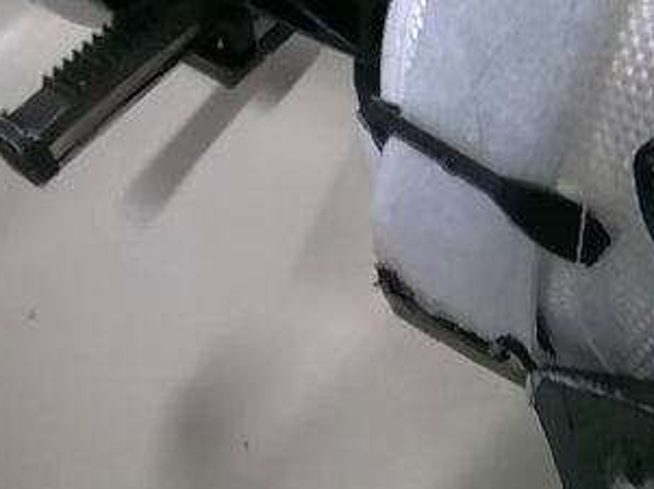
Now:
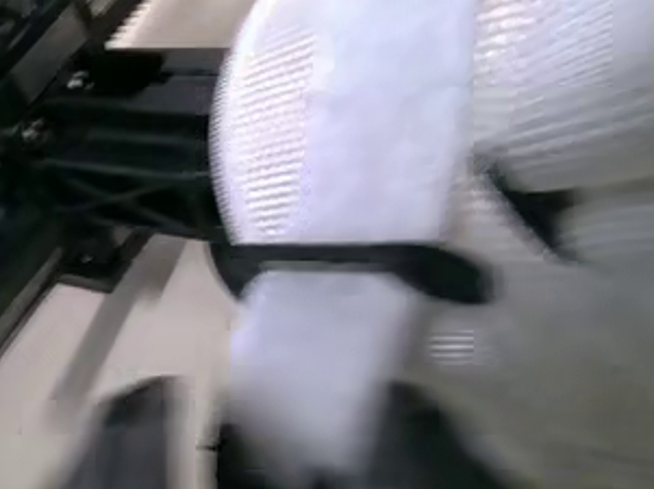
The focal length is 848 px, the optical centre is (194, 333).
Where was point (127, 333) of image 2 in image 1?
[232, 131]
